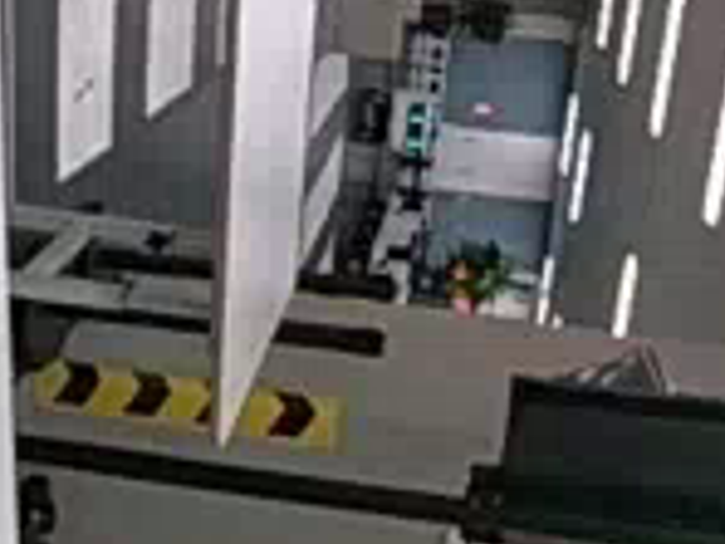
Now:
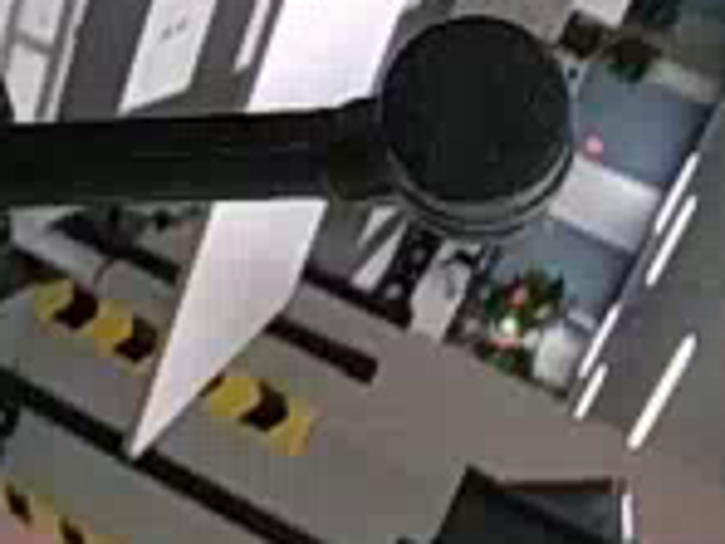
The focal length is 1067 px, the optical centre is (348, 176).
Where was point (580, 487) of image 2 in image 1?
[613, 365]
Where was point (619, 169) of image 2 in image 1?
[511, 127]
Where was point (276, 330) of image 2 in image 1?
[283, 332]
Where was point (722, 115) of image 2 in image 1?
[588, 47]
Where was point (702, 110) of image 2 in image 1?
[568, 49]
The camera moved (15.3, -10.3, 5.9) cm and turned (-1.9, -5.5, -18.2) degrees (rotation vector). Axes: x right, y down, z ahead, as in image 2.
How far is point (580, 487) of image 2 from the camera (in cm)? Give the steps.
In image 1: (613, 365)
Lens distortion: small
Without the rotation = (613, 365) rotated by (1.9, 5.5, 18.2) degrees = (652, 425)
Disparity in x = 652 - 580 = 72 px
Pixels from centre = 652 - 348 = 304 px
Depth = (focal length * move right - pixels from centre * move ahead) / disparity = (1067 * 15.3 - 304 * 5.9) / 72 = (16325.1 - 1793.6) / 72 = 14531.5 / 72 = 201.8 cm
